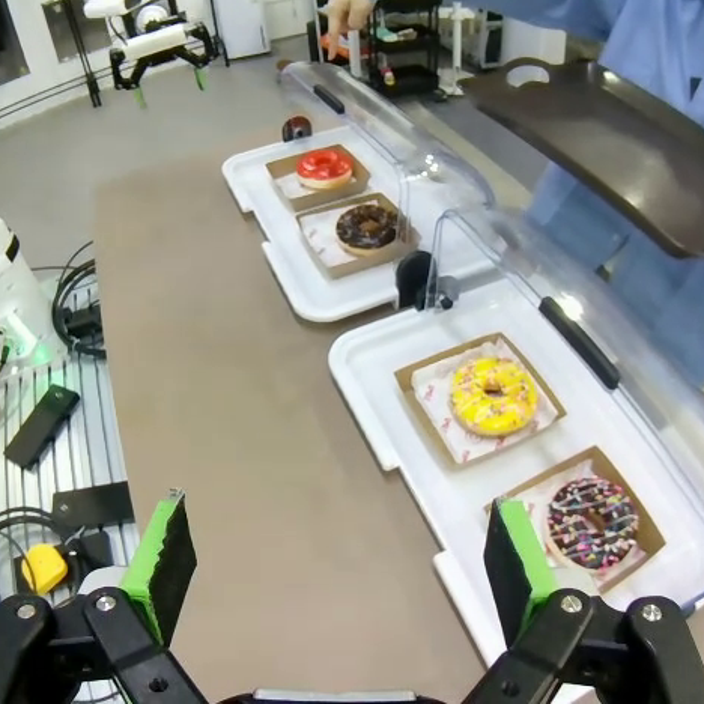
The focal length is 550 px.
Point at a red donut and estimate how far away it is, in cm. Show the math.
Location: (324, 169)
Edges: (297, 169), (351, 169)
Size in pixels = 351 - 297 = 54 px
True size ≈ 8.9 cm
Depth = focal length * true size / size in pixels = 550 * 8.9 / 54 = 90.6 cm
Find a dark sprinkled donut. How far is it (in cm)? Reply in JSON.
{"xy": [594, 519], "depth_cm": 44.0}
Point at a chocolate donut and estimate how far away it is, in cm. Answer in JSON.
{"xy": [366, 229], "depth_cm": 75.1}
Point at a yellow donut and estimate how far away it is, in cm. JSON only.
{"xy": [494, 391], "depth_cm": 55.1}
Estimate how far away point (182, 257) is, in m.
0.801
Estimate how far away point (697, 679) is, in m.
0.063
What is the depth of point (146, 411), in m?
0.626
